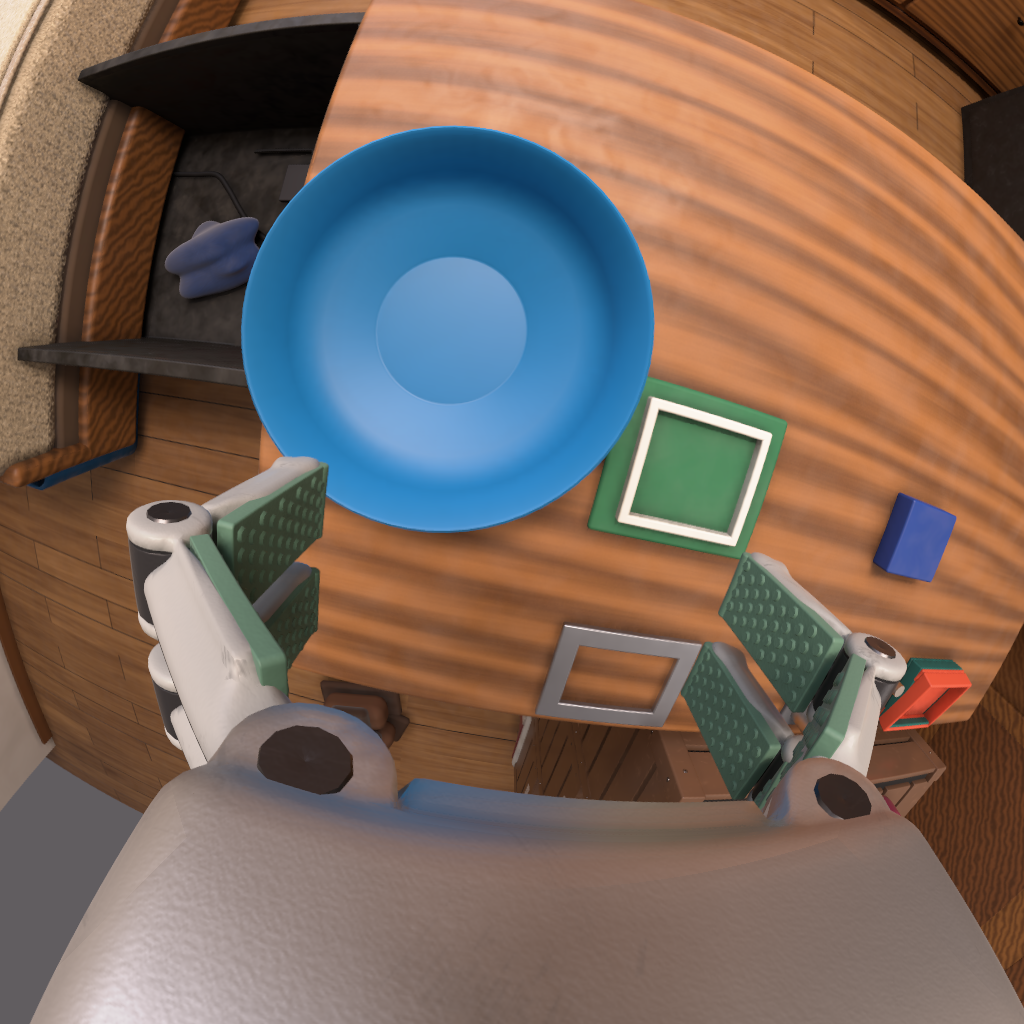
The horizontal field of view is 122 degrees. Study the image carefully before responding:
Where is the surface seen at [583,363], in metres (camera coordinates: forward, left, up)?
(0.325, -0.050, 0.104)

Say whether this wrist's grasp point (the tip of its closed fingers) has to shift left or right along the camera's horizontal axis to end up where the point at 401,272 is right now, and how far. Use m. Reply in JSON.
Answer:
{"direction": "left", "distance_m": 0.085}

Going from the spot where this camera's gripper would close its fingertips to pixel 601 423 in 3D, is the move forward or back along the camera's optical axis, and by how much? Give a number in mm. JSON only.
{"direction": "forward", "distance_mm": 175}

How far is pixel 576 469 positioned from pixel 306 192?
25.0 centimetres

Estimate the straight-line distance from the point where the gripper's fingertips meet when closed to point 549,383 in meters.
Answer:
0.240

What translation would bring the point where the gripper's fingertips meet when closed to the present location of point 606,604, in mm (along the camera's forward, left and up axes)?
(288, -80, -60)

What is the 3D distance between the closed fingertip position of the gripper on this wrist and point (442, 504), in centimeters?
20.5

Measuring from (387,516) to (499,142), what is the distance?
0.818 feet

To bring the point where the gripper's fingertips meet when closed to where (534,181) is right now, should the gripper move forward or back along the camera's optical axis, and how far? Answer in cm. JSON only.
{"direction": "forward", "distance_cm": 13.2}

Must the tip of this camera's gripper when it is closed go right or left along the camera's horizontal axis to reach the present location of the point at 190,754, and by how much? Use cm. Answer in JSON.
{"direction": "left", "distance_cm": 6.0}

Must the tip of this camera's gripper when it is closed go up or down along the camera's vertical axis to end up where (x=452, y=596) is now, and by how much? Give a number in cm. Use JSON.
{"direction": "down", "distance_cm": 5.1}

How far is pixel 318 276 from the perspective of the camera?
297 millimetres

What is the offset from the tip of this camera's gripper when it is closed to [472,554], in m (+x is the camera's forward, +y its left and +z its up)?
(0.272, 0.037, -0.013)

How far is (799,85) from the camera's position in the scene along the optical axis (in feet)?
0.844

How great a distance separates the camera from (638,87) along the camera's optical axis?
272 mm

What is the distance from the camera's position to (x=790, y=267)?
0.319 meters

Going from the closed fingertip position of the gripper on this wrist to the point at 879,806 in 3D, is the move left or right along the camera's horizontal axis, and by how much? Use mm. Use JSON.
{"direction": "right", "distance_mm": 39}

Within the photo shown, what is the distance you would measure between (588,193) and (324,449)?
241mm

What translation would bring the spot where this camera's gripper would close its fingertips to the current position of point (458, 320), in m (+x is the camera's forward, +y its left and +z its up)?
(0.204, 0.043, 0.162)

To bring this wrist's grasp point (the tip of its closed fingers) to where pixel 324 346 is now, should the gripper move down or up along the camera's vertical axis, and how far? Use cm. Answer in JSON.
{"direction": "up", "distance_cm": 14.4}
